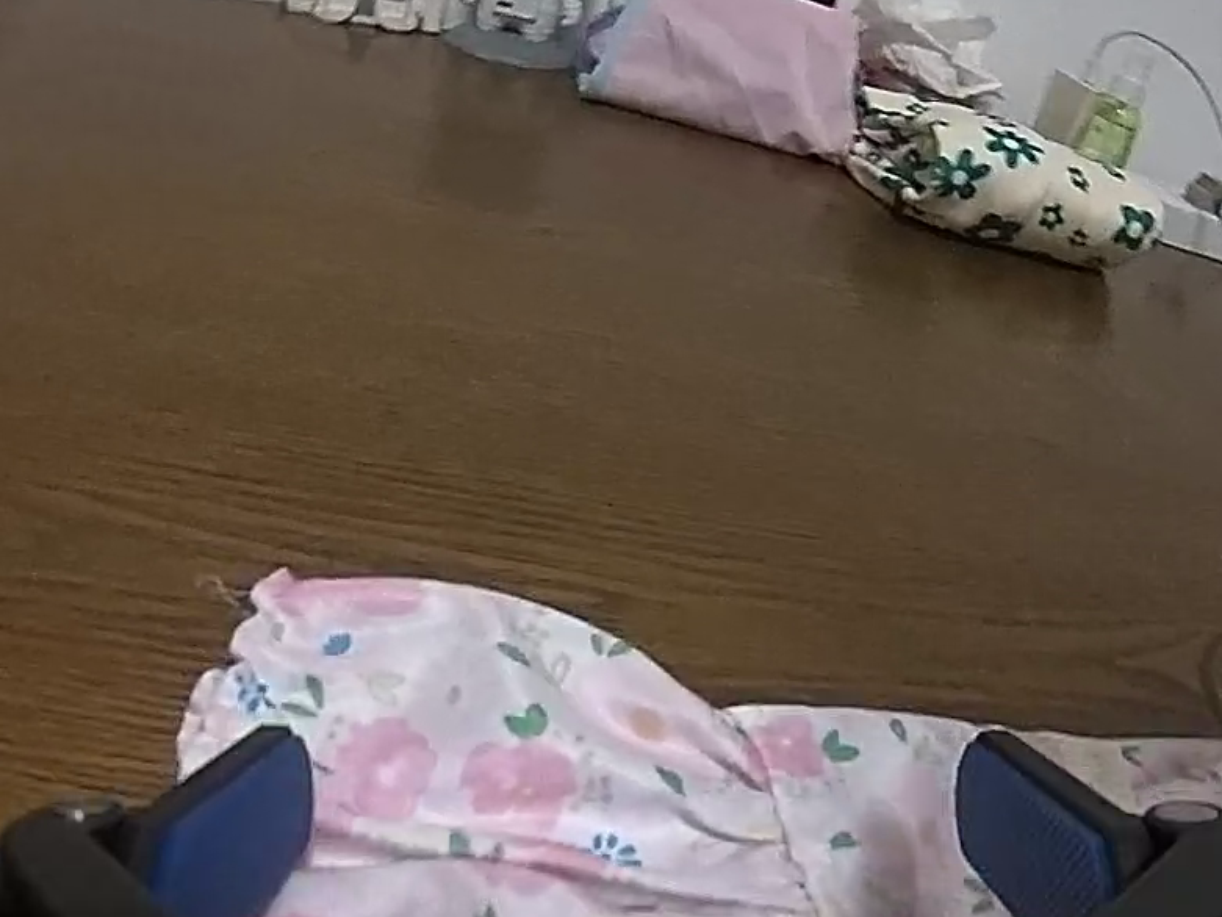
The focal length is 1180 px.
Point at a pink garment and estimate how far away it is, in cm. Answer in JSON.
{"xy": [695, 49], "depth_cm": 61.8}
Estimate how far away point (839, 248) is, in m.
0.519
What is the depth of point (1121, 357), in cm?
49.9
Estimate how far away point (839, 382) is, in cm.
39.2
